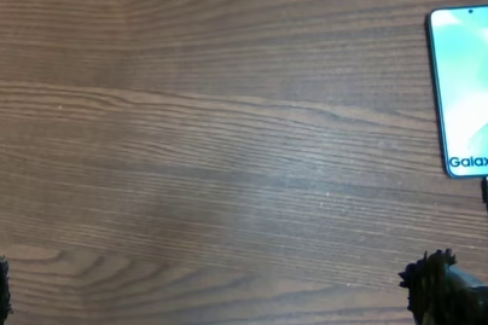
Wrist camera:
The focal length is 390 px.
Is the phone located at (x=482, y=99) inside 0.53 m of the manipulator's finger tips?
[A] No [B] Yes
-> B
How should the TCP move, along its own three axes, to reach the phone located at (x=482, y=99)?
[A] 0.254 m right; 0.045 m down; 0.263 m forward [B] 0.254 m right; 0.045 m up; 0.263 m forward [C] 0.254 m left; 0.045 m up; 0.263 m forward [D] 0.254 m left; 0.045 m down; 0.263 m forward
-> A
